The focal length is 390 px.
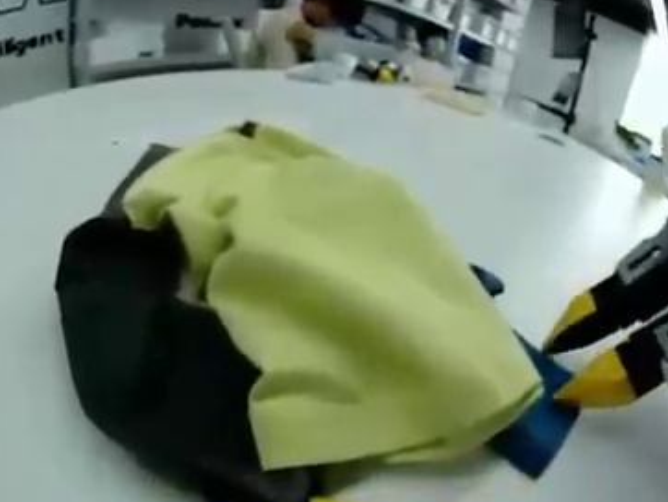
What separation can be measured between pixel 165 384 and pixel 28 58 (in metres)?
2.612

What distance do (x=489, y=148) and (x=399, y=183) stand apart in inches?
22.09

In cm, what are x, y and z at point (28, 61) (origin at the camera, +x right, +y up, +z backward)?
(-174.6, 126.7, -162.8)

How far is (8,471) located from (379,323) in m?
0.161

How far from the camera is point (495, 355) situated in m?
0.151

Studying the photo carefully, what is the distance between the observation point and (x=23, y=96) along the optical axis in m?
1.705

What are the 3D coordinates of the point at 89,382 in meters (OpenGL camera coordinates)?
(-0.090, -0.045, -0.118)

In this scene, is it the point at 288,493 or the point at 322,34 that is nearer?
the point at 288,493

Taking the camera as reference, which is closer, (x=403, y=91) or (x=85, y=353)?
(x=85, y=353)

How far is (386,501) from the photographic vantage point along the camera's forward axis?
126 millimetres

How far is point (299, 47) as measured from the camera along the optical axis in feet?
4.534

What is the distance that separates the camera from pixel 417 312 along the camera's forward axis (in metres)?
0.152

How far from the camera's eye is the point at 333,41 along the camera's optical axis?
1.277 meters

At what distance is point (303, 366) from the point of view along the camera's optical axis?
0.131 metres

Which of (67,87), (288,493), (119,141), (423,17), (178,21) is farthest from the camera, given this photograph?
(423,17)

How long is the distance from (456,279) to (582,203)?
1.700 ft

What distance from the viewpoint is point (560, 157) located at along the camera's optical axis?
879 millimetres

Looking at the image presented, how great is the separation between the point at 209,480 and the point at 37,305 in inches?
5.95

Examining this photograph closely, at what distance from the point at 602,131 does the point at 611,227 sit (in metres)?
3.194

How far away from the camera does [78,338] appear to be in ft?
0.436

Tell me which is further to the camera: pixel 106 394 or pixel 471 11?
pixel 471 11

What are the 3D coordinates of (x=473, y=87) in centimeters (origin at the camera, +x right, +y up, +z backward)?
(150.3, 180.3, -380.0)

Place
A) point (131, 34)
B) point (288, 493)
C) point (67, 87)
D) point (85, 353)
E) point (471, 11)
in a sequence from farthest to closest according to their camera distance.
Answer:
point (471, 11) > point (67, 87) > point (131, 34) > point (85, 353) > point (288, 493)
